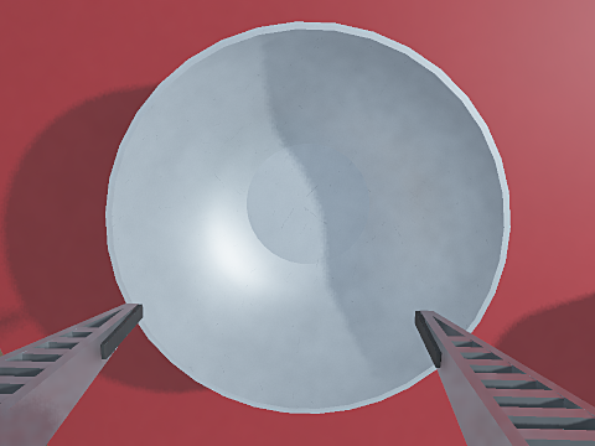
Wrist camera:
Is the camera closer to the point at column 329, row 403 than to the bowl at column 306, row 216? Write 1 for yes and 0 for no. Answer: 1
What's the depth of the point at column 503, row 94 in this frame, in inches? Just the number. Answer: 11.3
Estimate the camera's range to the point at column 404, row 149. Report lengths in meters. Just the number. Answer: 0.276
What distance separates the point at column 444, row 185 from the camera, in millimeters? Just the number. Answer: 266
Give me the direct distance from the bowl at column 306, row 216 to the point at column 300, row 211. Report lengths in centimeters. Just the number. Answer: 0.5
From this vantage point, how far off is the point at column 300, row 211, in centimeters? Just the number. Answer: 30.3
